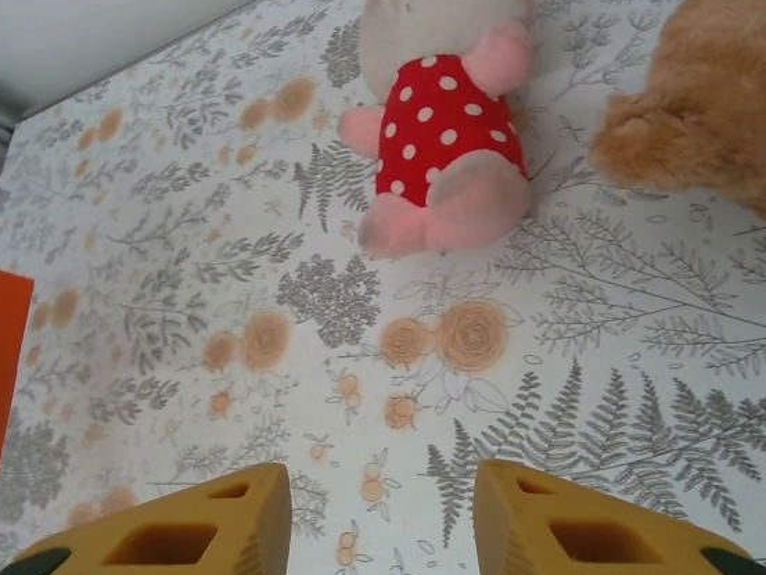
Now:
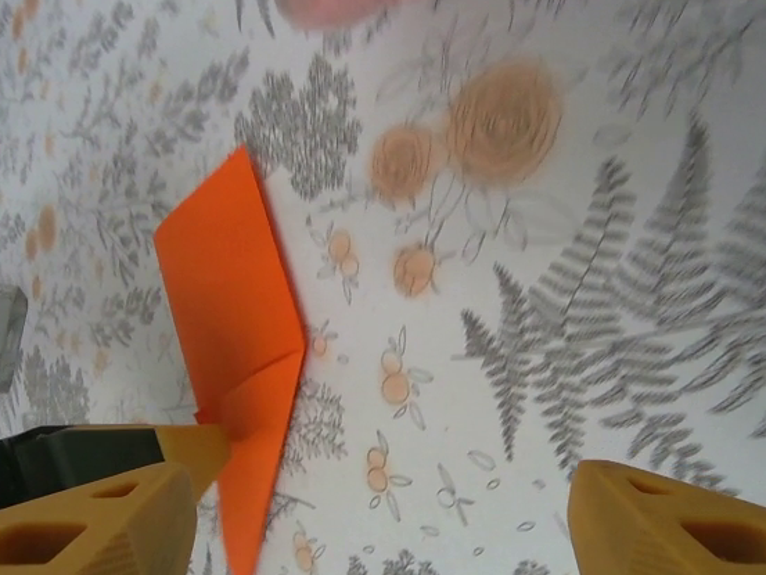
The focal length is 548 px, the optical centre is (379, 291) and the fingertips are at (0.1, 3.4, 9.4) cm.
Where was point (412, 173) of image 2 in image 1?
[410, 349]
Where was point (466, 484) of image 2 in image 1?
[412, 563]
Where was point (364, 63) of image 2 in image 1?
[389, 271]
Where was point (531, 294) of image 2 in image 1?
[474, 441]
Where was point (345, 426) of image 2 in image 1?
[327, 513]
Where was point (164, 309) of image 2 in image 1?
[178, 400]
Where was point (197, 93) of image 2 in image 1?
[253, 248]
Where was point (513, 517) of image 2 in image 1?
out of view
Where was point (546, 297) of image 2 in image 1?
[484, 444]
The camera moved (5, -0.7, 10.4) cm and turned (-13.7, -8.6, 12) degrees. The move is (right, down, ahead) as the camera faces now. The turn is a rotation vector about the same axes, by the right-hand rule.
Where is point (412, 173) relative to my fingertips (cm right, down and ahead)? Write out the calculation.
In image 1: (410, 349)
Lens distortion: small
With the camera's turn undone = (410, 349) rotated by (13.7, 8.6, -12) degrees = (492, 201)
Shift in x = 492 − 412 = 80 px
Pixels from centre = 492 − 379 = 113 px
Depth = (focal length × move right − pixels from centre × move ahead) ÷ shift = (548 × 5 − 113 × 10.4) ÷ 80 = (2740 − 1175.2) ÷ 80 = 1564.8 ÷ 80 = 19.6 cm
Right of the camera = (x − centre x) × depth ÷ focal length = (412 − 379) × 19.6 ÷ 548 = 1.2 cm
Down from the camera = (y − centre y) × depth ÷ focal length = (173 − 291) × 19.6 ÷ 548 = -4.2 cm
Offset = (right, down, depth) − fingertips = (1.2, -4.2, 19.6) − (0.1, 3.4, 9.4) = (1.1, -7.6, 10.2) cm
Is that point where the fingertips would close? no
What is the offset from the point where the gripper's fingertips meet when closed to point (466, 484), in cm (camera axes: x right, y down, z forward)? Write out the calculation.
In image 1: (412, 563)
Lens distortion: small
With the camera's turn undone = (412, 563) rotated by (13.7, 8.6, -12) degrees = (530, 400)
Shift in y = 400 − 484 = -84 px
Pixels from centre = 400 − 291 = 109 px
Depth = (focal length × move down − pixels from centre × move ahead) ÷ shift = (548 × (-0.7) − 109 × 10.4) ÷ (-84) = (-383.6 − 1133.6) ÷ (-84) = -1517.2 ÷ (-84) = 18.1 cm
Right of the camera = (x − centre x) × depth ÷ focal length = (466 − 379) × 18.1 ÷ 548 = 2.9 cm
Down from the camera = (y − centre y) × depth ÷ focal length = (484 − 291) × 18.1 ÷ 548 = 6.4 cm
Offset = (right, down, depth) − fingertips = (2.9, 6.4, 18.1) − (0.1, 3.4, 9.4) = (2.8, 3.0, 8.7) cm
Is that point where the fingertips would close? no
